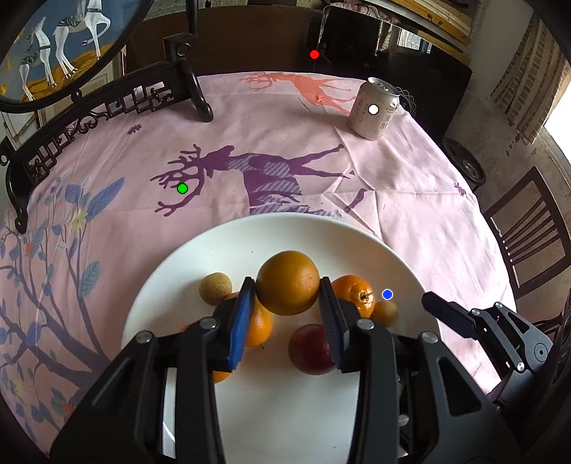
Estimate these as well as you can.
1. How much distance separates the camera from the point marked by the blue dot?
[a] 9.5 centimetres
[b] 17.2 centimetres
b
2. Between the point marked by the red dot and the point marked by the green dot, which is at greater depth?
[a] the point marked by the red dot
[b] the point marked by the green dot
a
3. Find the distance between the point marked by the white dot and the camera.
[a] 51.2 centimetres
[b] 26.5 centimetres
b
